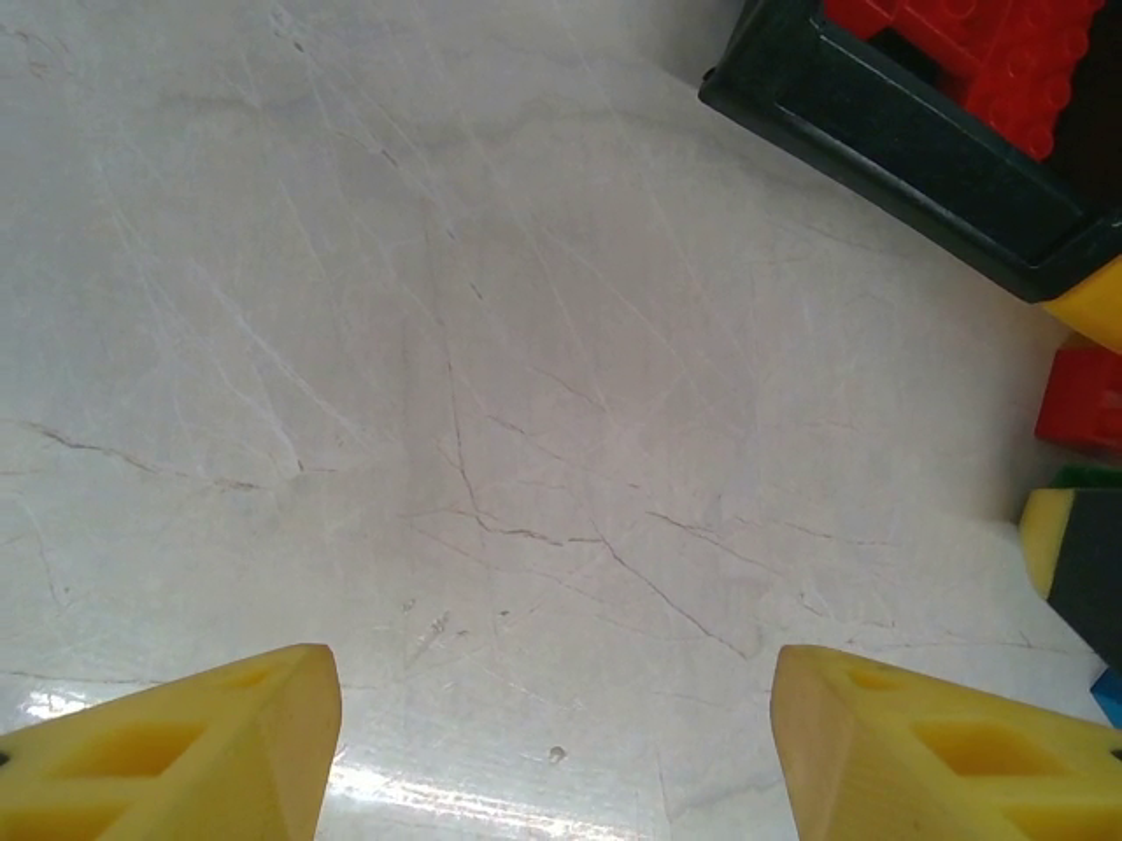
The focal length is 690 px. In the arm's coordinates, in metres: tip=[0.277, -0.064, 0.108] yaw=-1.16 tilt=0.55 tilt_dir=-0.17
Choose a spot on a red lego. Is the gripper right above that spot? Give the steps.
Red lego: pixel (1080, 410)
Spot straight below the gripper: (441, 559)
Gap right in the picture ≈ 0.211 m
Gap up in the picture ≈ 0.038 m
Picture right, in the arm's axes = (cos(yaw), sin(yaw)) = (cos(-1.16), sin(-1.16)) = (0.399, -0.917)
Picture up, in the arm's axes = (-sin(yaw), cos(yaw)) = (0.917, 0.399)
Move = gap right × picture right + gap up × picture up = 0.211 × (0.399, -0.917) + 0.038 × (0.917, 0.399) = (0.119, -0.178) m
New position = tip + move = (0.277, -0.064) + (0.119, -0.178) = (0.396, -0.242) m
Distance to move = √(0.119² + (-0.178)²) = 0.214 m
Lined up (within 0.02 m)? 0.214 ≥ 0.02, so no
